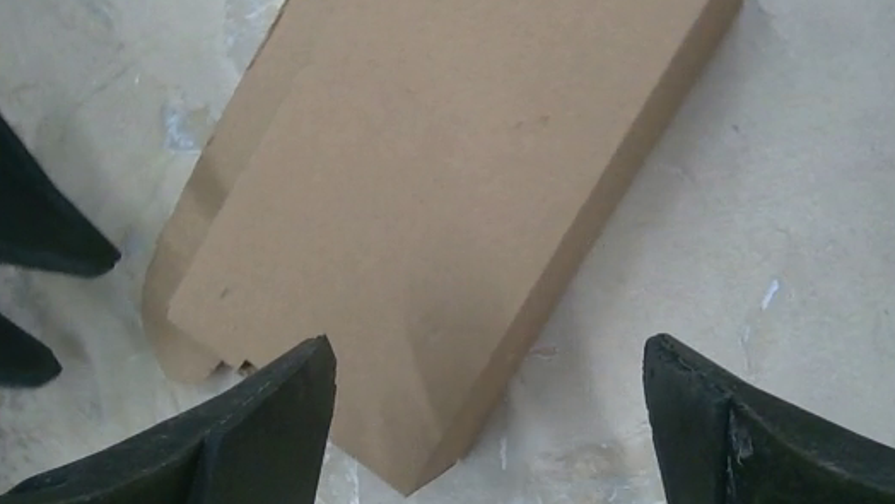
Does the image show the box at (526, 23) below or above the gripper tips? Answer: above
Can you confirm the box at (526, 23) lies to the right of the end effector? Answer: yes
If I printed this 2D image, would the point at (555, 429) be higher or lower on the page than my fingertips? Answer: lower
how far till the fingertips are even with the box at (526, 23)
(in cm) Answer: 8
